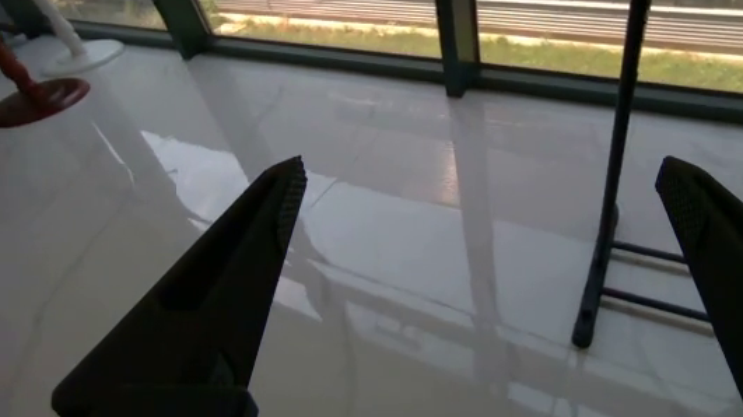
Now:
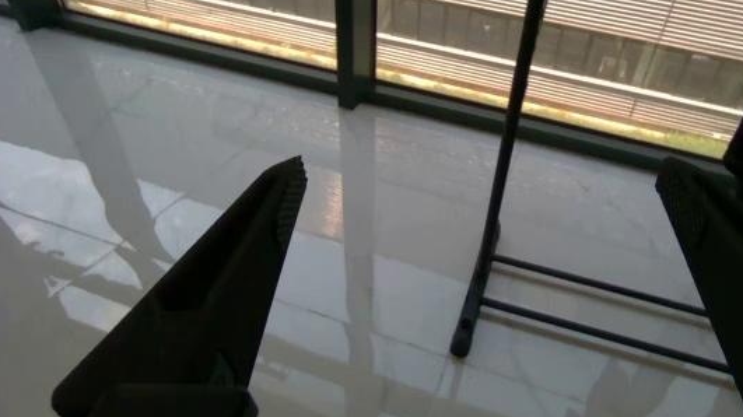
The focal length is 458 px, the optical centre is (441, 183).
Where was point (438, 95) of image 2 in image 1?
[546, 73]
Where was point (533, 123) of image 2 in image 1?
[650, 92]
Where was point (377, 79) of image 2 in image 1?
[481, 62]
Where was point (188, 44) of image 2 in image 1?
[308, 51]
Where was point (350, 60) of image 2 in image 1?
[453, 45]
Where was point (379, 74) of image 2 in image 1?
[484, 50]
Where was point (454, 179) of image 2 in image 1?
[567, 161]
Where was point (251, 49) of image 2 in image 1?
[361, 47]
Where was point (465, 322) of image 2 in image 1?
[585, 313]
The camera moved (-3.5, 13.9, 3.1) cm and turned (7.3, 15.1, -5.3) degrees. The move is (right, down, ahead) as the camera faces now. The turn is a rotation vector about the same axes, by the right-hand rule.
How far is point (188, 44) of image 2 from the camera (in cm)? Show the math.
In image 1: (308, 51)
Lens distortion: small
Without the rotation = (308, 51) rotated by (-7.3, -15.1, 5.3) degrees = (182, 83)
Disparity in y = 83 - 44 = 39 px
Pixels from centre = 83 - 183 = -100 px
Depth = (focal length * move down - pixels from centre * move ahead) / disparity = (458 * 13.9 - (-100) * 3.1) / 39 = (6366.2 - (-310)) / 39 = 6676.2 / 39 = 171.2 cm
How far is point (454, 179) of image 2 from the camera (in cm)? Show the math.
In image 1: (567, 161)
Lens distortion: small
Without the rotation = (567, 161) rotated by (-7.3, -15.1, 5.3) degrees = (442, 225)
Disparity in y = 225 - 179 = 46 px
Pixels from centre = 225 - 183 = 42 px
Depth = (focal length * move down - pixels from centre * move ahead) / disparity = (458 * 13.9 - 42 * 3.1) / 46 = (6366.2 - 130.2) / 46 = 6236 / 46 = 135.6 cm
